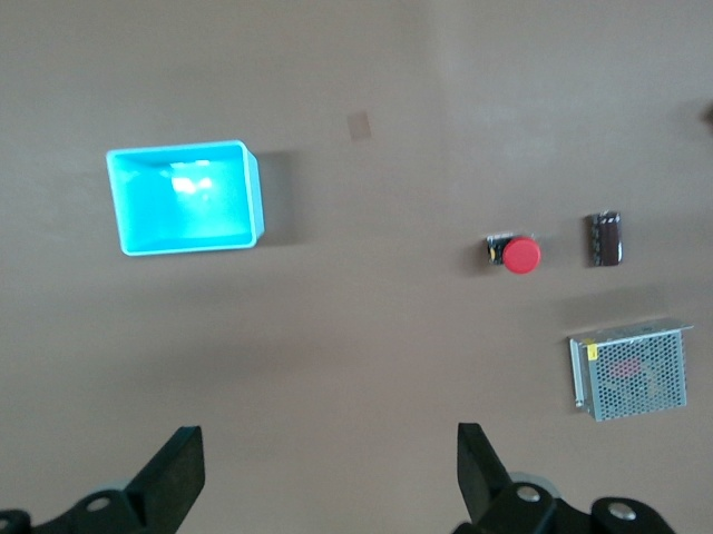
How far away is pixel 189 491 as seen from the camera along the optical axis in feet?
0.454

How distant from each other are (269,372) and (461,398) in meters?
0.248

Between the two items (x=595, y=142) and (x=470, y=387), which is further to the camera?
(x=470, y=387)

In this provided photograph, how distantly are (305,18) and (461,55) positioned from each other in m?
0.179

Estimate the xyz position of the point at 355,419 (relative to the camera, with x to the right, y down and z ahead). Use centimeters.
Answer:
(-0.5, 19.2, 55.7)

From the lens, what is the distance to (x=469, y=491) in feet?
0.435

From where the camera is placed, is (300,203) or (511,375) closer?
(300,203)

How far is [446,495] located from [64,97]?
0.684 meters

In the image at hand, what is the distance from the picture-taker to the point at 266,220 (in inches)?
20.29

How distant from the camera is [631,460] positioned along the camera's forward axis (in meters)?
0.562

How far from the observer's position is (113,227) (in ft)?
1.703

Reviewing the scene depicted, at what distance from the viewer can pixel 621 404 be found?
512 mm

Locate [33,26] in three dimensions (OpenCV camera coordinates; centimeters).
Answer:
(-36.6, -27.6, 48.2)

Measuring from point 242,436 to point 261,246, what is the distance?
253 millimetres

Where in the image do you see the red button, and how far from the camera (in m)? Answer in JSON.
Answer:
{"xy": [515, 254], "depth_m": 0.444}

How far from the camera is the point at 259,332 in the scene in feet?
1.768

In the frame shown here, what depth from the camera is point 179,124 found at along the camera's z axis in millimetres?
498

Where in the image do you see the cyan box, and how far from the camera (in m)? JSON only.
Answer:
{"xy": [184, 199], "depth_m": 0.512}
